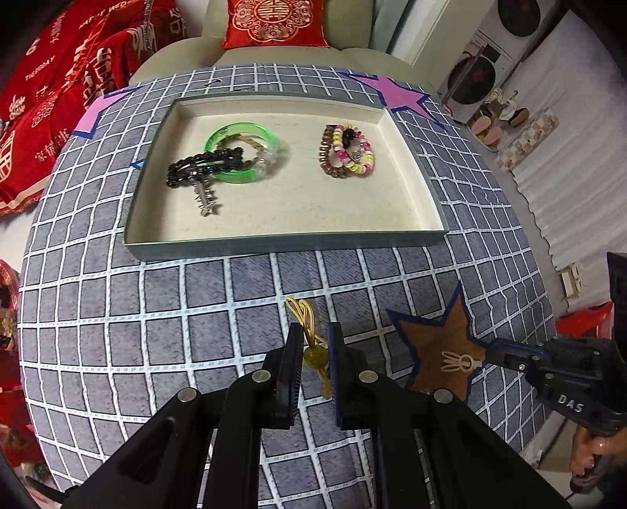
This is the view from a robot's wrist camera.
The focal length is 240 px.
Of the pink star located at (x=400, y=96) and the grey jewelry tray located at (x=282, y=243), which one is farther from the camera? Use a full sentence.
Of the two, the grey jewelry tray located at (x=282, y=243) and the pink star located at (x=400, y=96), the farther is the pink star.
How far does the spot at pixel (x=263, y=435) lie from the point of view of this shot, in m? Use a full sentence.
In camera coordinates, the spot at pixel (x=263, y=435) has a depth of 0.147 m.
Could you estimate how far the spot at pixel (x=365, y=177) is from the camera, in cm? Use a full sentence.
The spot at pixel (x=365, y=177) appears at a camera distance of 25.6 cm.
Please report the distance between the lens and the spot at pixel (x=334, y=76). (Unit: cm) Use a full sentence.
The spot at pixel (x=334, y=76) has a depth from the camera of 35.7 cm.
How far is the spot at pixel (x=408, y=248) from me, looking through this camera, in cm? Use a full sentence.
The z-distance from the camera to the spot at pixel (x=408, y=248) is 23.7 cm.
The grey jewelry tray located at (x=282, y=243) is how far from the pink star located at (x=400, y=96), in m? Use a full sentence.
The grey jewelry tray located at (x=282, y=243) lies at a distance from the pink star located at (x=400, y=96) of about 0.440 m.
